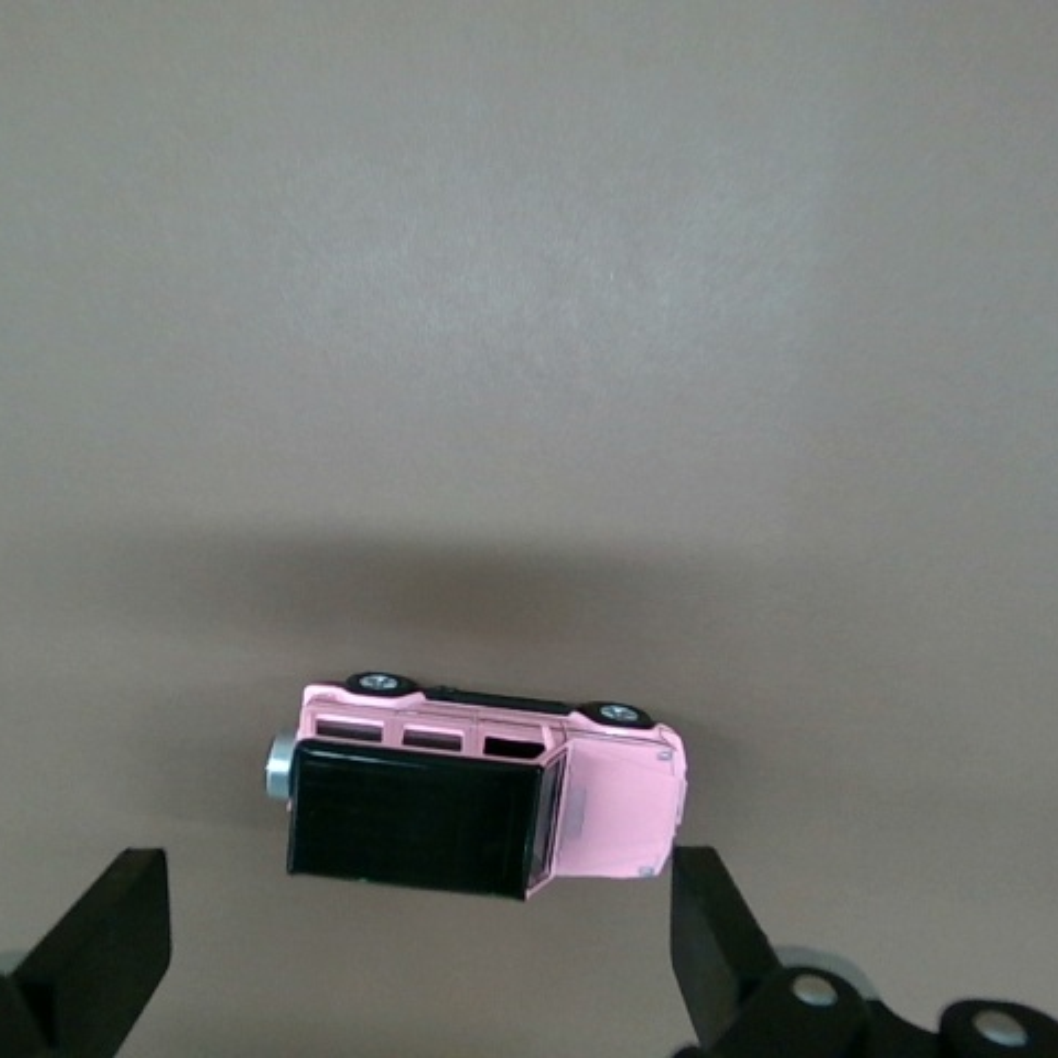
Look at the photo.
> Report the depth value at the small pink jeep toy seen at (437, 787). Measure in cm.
24.5
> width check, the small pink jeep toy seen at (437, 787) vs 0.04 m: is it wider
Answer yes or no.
Yes.
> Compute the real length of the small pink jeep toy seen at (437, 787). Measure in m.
0.129
